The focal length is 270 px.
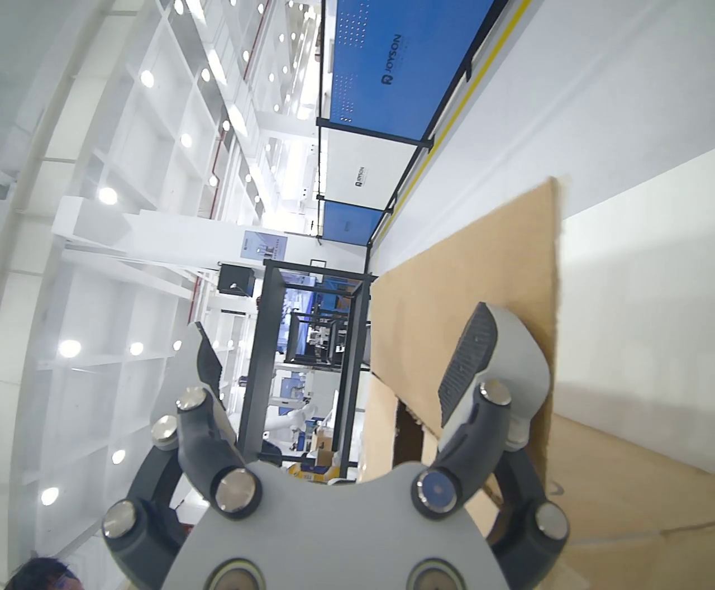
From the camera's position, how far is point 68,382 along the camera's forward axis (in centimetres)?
348.2

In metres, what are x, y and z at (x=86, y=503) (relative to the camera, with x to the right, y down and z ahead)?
(-3.826, 2.978, 3.623)

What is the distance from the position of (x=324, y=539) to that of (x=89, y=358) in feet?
17.670

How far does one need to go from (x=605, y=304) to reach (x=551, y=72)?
1.616 m

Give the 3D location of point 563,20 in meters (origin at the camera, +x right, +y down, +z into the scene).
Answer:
(1.003, -1.301, 1.098)

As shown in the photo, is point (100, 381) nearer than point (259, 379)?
No

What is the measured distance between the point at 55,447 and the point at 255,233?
3.802m

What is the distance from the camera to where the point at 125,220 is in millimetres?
3108

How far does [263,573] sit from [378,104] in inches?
116.19

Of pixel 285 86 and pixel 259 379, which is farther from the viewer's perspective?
pixel 285 86

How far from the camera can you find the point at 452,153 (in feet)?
7.152

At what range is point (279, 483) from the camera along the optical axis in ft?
0.187

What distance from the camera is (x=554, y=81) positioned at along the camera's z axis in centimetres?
115.5

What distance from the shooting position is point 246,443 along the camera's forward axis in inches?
31.11

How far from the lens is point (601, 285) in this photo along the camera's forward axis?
0.756 feet

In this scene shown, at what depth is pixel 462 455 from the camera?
6.5 centimetres

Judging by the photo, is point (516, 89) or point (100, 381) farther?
point (100, 381)

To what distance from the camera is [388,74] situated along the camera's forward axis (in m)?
2.078

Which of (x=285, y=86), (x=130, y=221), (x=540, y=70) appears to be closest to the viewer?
(x=540, y=70)

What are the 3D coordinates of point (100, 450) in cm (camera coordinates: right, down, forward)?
(-381.4, 233.1, 394.8)

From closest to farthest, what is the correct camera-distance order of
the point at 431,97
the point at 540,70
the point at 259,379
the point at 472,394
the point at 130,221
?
the point at 472,394 → the point at 259,379 → the point at 540,70 → the point at 431,97 → the point at 130,221

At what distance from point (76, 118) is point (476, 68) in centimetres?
377.6

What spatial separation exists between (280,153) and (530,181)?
18.458 feet
